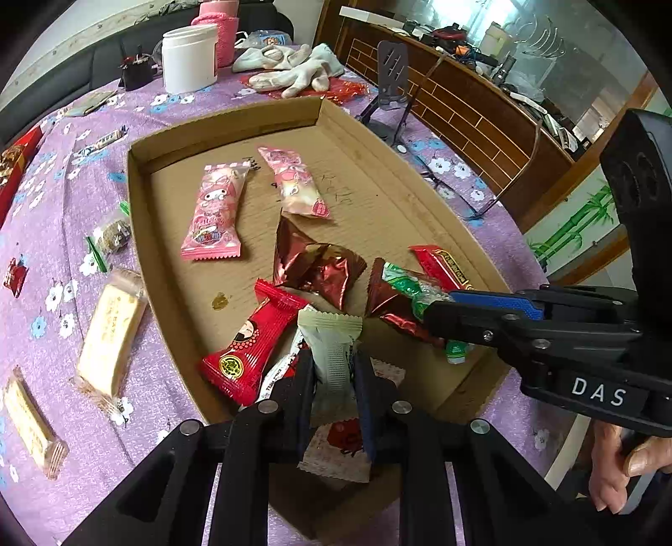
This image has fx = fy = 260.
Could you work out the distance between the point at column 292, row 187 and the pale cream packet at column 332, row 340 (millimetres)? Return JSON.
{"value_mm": 116}
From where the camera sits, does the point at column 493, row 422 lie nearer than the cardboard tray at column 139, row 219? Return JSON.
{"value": false}
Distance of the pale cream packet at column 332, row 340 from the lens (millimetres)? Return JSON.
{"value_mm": 119}
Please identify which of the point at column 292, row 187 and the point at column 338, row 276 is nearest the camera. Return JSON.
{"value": "point at column 338, row 276"}
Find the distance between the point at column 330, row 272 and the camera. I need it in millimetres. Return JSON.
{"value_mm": 147}
